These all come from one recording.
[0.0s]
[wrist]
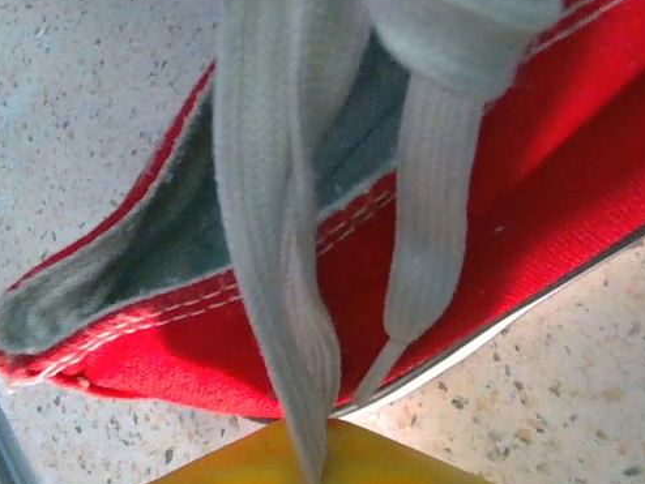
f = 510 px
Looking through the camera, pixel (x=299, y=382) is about eight centimetres away.
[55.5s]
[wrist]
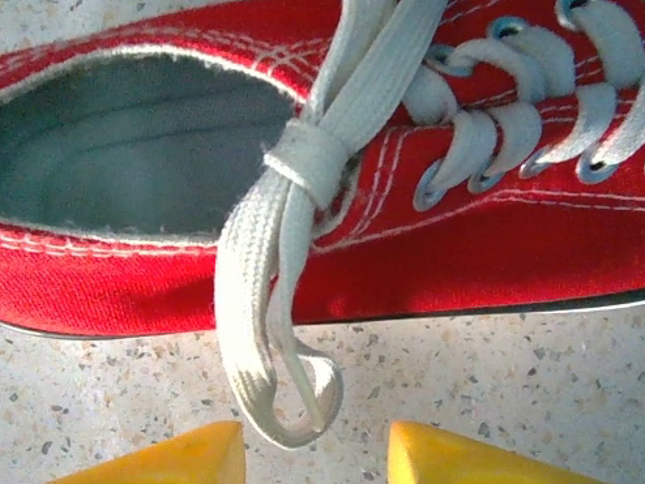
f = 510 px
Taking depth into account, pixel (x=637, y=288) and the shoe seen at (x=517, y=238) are three centimetres apart.
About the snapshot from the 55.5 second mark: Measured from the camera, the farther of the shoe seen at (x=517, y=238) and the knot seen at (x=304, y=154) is the shoe.
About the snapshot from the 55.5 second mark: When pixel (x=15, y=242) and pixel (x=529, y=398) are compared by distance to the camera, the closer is pixel (x=15, y=242).
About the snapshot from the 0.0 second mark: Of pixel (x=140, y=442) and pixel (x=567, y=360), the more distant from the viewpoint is pixel (x=140, y=442).
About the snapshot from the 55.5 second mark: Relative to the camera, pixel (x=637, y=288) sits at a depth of eleven centimetres.
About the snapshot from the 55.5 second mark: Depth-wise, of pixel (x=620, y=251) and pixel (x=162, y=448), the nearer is pixel (x=162, y=448).
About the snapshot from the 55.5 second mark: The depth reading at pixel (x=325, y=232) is eight centimetres.
